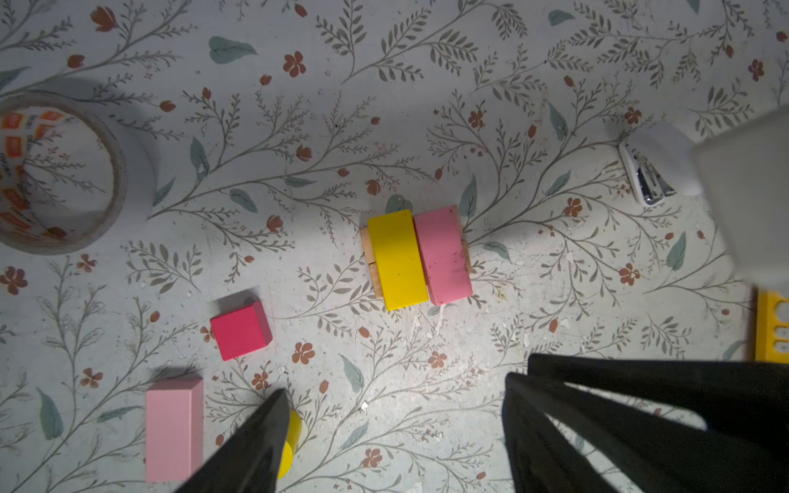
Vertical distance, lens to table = 21.5 centimetres.
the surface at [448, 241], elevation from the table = 2.9 centimetres.
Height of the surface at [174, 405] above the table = 1.5 centimetres.
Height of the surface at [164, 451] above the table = 1.5 centimetres.
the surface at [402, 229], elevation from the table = 2.9 centimetres.
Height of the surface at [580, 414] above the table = 13.1 centimetres.
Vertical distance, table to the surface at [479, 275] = 0.0 centimetres.
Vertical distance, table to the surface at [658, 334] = 0.0 centimetres.
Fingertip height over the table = 12.3 centimetres.
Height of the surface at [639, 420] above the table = 14.2 centimetres.
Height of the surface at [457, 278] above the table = 2.9 centimetres.
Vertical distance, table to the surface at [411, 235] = 2.9 centimetres.
